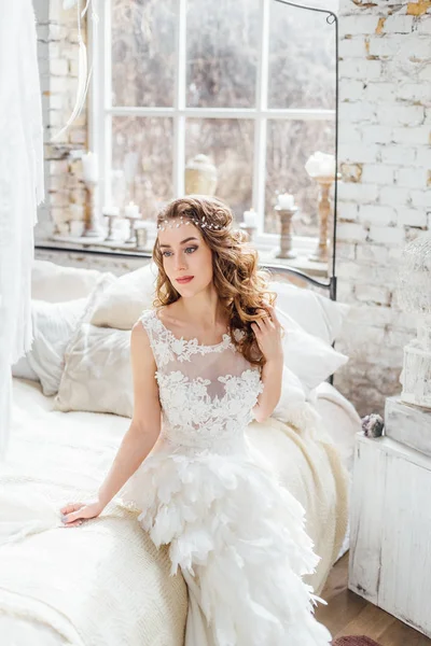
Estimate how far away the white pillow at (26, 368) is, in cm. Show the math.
Edges: (12, 375), (37, 376)
True size ≈ 9.6 cm
Size in pixels = √((37 − 12)² + (376 − 375)²) = 25 px
Focal length ≈ 830 px
Distance from the camera = focal length × true size / size in pixels = 830 × 9.6 / 25 = 318.7 cm
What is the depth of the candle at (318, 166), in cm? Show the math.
Edges: (304, 165), (335, 165)
True size ≈ 12.4 cm
Size in pixels = 335 − 304 = 31 px
Distance from the camera = focal length × true size / size in pixels = 830 × 12.4 / 31 = 332.0 cm
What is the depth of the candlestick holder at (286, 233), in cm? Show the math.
Edges: (285, 208), (285, 259)
True size ≈ 21.7 cm
Size in pixels = 259 − 208 = 51 px
Distance from the camera = focal length × true size / size in pixels = 830 × 21.7 / 51 = 353.2 cm
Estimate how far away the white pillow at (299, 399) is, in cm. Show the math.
Edges: (285, 365), (285, 424)
True size ≈ 19.4 cm
Size in pixels = 424 − 365 = 59 px
Distance from the camera = focal length × true size / size in pixels = 830 × 19.4 / 59 = 272.9 cm
